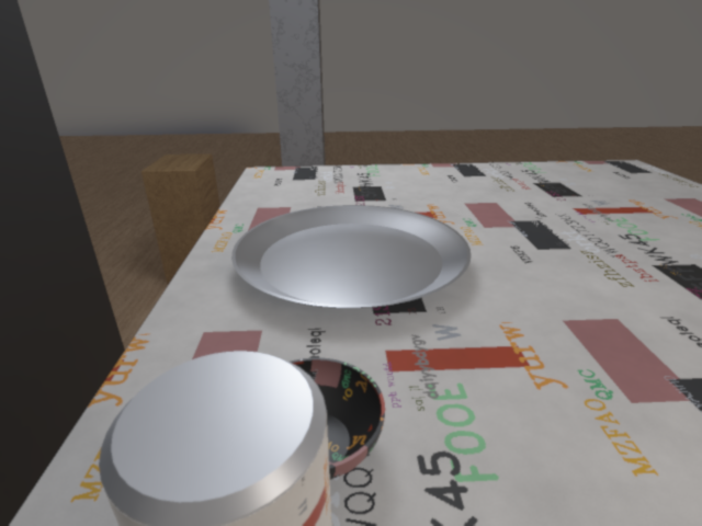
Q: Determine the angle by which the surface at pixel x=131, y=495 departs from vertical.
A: approximately 45 deg
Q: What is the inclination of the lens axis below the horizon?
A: approximately 27 deg
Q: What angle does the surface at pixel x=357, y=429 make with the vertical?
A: approximately 51 deg
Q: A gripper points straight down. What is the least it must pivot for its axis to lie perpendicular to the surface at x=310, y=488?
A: approximately 90 deg
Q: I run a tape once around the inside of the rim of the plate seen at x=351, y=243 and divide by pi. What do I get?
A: approximately 25cm
